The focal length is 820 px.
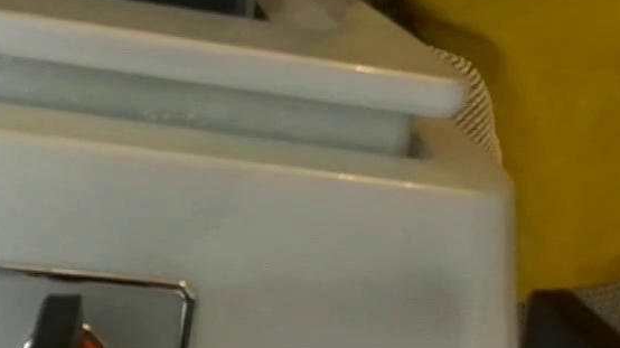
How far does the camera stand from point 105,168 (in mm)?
161

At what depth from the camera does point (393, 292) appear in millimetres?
183

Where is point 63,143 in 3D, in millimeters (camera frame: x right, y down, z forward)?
(-49, -6, 158)

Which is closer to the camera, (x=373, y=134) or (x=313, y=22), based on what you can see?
(x=373, y=134)

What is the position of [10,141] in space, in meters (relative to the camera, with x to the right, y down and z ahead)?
(-0.059, -0.007, 0.155)

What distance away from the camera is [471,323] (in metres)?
0.190

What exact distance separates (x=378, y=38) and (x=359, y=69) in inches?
1.57

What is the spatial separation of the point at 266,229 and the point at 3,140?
0.057 meters

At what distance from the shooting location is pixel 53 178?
6.21 inches

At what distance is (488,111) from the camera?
43.4cm

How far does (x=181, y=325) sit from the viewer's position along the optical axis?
0.167 metres

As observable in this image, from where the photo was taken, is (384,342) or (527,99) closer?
(384,342)

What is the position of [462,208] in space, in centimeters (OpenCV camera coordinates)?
(3.2, 0.8, 18.7)

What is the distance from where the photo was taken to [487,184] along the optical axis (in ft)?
0.641

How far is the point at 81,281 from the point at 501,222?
3.69 inches

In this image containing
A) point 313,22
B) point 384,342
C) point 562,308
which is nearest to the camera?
point 562,308

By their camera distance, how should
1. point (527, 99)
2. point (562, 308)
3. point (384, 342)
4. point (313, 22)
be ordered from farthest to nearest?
point (527, 99) → point (313, 22) → point (384, 342) → point (562, 308)

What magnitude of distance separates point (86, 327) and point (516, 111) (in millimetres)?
387

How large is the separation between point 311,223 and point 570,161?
385 mm

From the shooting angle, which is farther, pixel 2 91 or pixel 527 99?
pixel 527 99

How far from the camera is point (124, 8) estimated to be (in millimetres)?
185

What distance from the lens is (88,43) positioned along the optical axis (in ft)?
0.544

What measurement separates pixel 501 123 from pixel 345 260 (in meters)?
0.346
